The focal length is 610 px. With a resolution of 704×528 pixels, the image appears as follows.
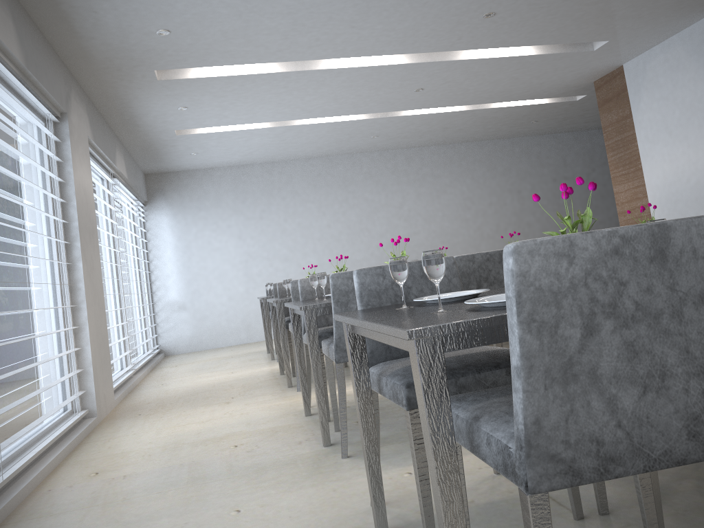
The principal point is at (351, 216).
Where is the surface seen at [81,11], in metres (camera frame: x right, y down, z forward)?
(-1.60, -1.21, 3.59)

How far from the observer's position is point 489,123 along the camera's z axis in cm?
827

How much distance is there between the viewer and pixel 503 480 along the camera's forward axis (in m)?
2.02

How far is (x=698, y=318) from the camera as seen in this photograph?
0.96 metres

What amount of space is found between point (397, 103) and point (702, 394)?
5.85 metres

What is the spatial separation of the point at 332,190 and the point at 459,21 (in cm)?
460

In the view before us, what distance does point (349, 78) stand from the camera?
5536 mm

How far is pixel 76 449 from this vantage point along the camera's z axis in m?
3.37

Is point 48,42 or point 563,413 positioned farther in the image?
point 48,42

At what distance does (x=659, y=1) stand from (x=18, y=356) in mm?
5034

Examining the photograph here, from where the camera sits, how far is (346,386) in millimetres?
4100

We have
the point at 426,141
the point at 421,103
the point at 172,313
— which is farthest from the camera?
the point at 426,141

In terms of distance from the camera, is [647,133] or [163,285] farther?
[163,285]

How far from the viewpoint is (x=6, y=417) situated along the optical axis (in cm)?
292

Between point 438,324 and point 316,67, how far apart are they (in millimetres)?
4357

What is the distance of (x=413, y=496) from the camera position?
6.52 ft

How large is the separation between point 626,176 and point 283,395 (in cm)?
447

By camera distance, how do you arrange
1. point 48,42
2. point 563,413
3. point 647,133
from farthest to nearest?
point 647,133, point 48,42, point 563,413

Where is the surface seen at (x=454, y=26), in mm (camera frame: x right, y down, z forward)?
(786, -1450, 4646)

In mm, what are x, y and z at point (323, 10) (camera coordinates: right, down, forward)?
(-190, -1369, 4048)

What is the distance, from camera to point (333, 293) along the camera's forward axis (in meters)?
2.57

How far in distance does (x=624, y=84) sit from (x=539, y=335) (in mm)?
6213

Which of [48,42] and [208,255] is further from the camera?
[208,255]
